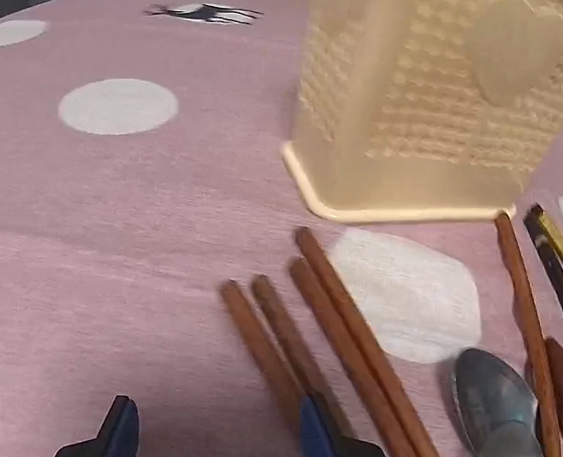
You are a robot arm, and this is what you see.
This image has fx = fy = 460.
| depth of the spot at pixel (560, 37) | 15 cm |
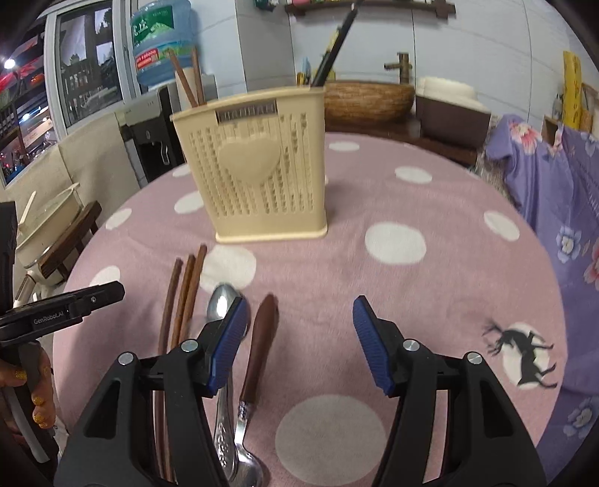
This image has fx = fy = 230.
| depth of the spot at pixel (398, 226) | 26 cm |
